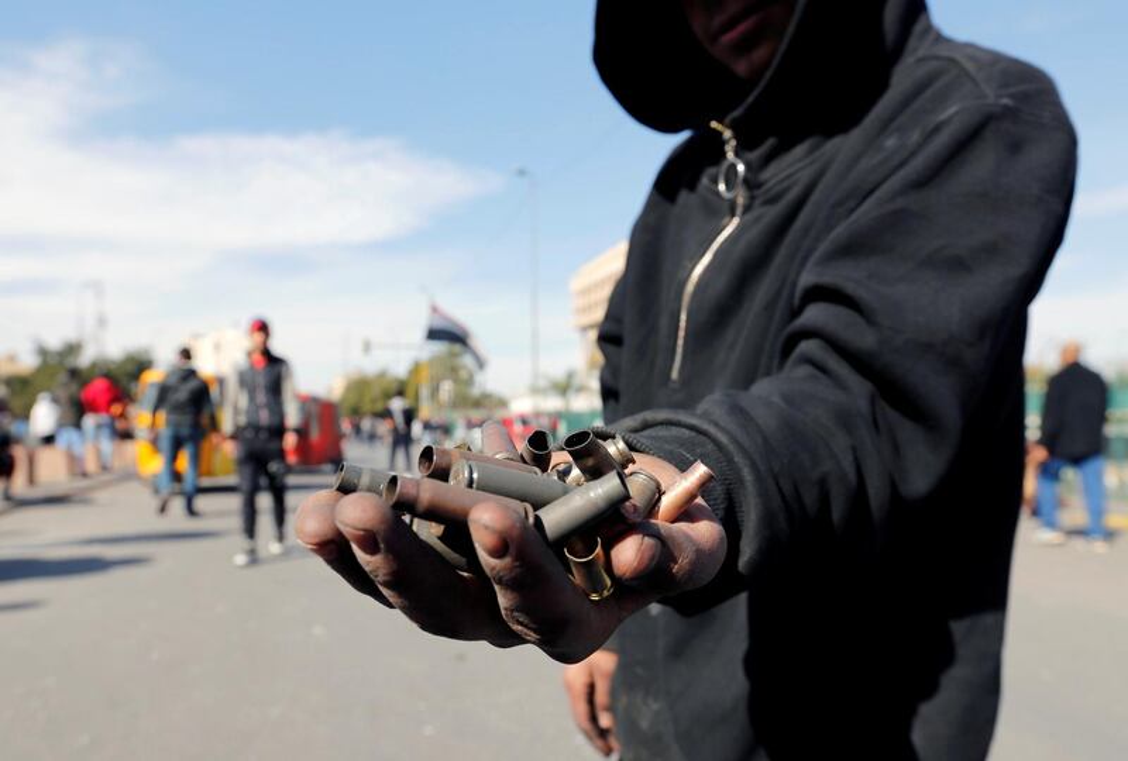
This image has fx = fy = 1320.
Longest side of the spent shell casing at (440, 499) — how long?
Answer: 39 mm
The spent shell casing at (440, 499): how wide?
Answer: 10 mm
